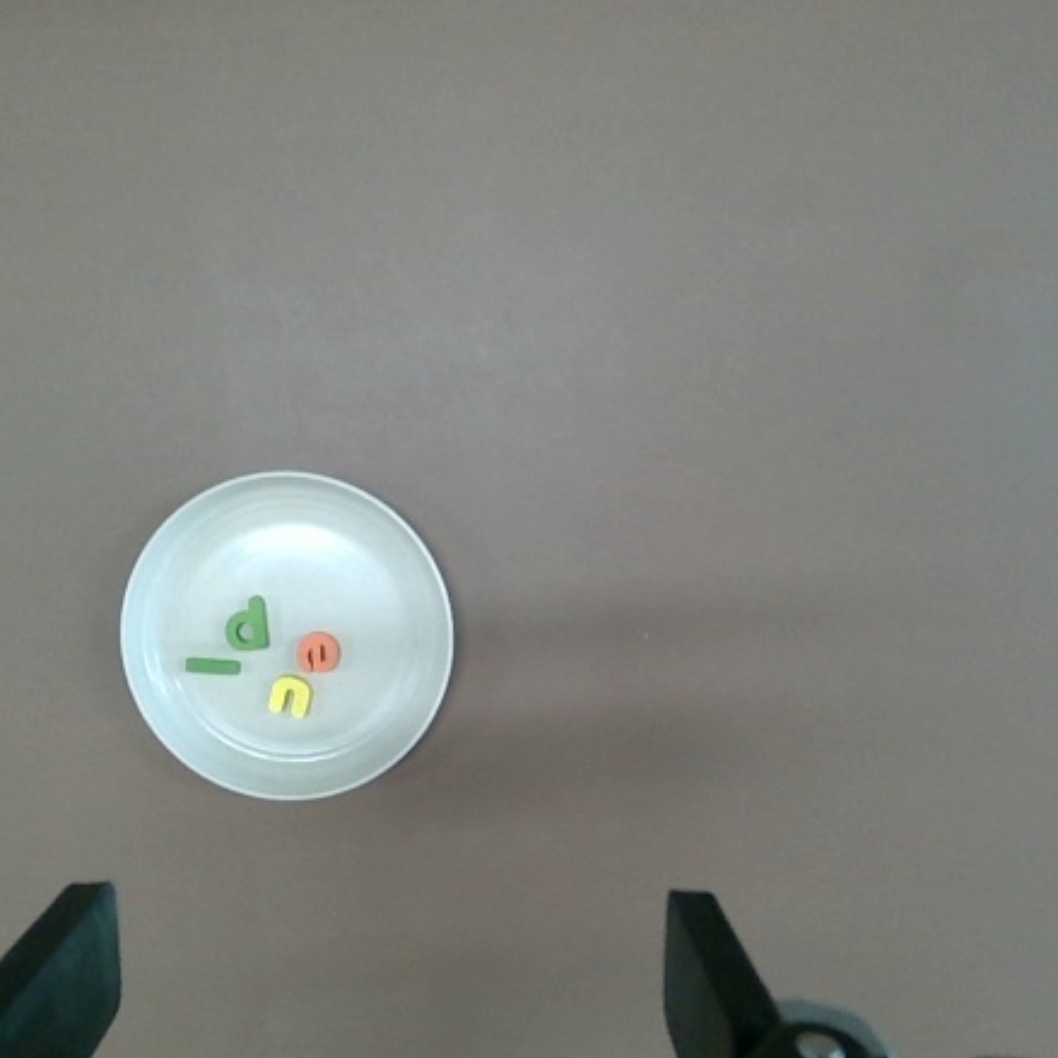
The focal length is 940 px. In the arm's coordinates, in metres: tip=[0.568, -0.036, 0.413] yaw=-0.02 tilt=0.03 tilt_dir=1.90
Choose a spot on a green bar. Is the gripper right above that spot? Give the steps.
Green bar: pixel (196, 663)
Spot straight below the gripper: (444, 615)
Offset right in the image ≈ -0.153 m
Offset up in the image ≈ -0.031 m
Image right, in the arm's axes = (cos(yaw), sin(yaw)) = (cos(-0.02), sin(-0.02)) = (1.000, -0.020)
Image up, in the arm's axes = (-sin(yaw), cos(yaw)) = (0.020, 1.000)
Move = offset right × image right + offset up × image up = -0.153 × (1.000, -0.020) + (-0.031) × (0.020, 1.000) = (-0.154, -0.028) m
Goal = tip + move = (0.568, -0.036) + (-0.154, -0.028) = (0.414, -0.064) m
Length of the move = √((-0.154)² + (-0.028)²) = 0.157 m
Lined up (within 0.02 m)? 0.157 ≥ 0.02, so no
